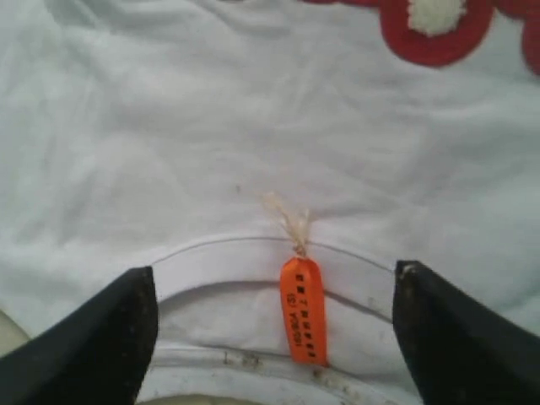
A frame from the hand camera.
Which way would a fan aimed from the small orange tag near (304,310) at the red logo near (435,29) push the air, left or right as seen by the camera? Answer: right
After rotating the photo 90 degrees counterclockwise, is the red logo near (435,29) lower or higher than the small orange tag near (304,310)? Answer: higher
